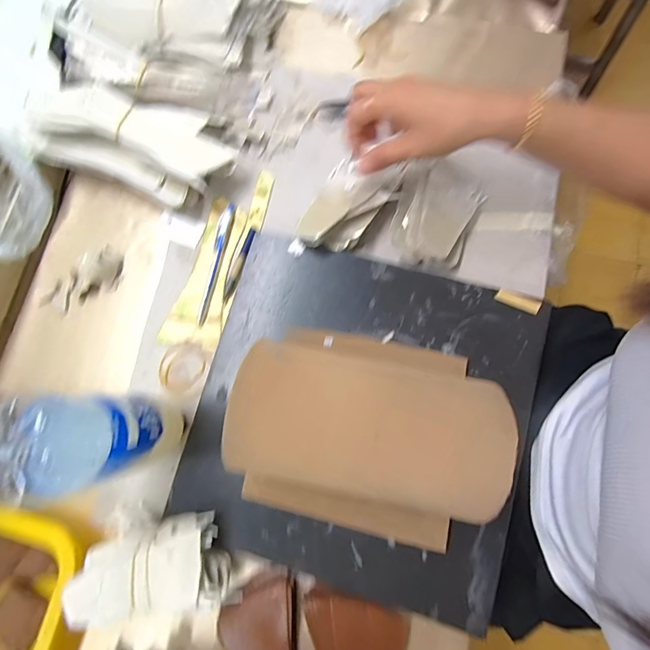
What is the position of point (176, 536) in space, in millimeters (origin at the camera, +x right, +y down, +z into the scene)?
(-128, 182, 340)

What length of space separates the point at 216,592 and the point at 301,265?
30.3cm

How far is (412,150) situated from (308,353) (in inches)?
7.73

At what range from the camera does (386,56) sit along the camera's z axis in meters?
0.47

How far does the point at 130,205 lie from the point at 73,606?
0.39m

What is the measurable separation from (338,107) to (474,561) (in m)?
0.48

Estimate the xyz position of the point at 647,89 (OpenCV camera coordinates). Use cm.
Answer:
(105.6, -77.3, 129.6)

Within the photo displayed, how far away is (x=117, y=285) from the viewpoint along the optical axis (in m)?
0.44

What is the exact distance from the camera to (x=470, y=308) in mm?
383

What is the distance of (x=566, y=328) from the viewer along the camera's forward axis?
1.475 ft

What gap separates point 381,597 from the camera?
34.3cm

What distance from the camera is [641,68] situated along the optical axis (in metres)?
1.27

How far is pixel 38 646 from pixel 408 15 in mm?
753

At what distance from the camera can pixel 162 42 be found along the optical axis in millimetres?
449

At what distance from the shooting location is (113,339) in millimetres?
415

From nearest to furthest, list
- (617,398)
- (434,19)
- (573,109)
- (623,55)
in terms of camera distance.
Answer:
(617,398), (573,109), (434,19), (623,55)

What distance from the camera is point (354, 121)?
34.8 centimetres

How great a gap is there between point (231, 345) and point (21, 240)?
0.859 feet

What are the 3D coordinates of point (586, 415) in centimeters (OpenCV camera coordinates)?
(21.5, 7.4, 32.5)

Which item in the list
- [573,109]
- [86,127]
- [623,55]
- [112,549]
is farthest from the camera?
[623,55]

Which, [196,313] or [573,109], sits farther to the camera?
[196,313]

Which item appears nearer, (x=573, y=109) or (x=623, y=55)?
(x=573, y=109)

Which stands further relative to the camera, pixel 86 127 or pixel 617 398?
pixel 86 127
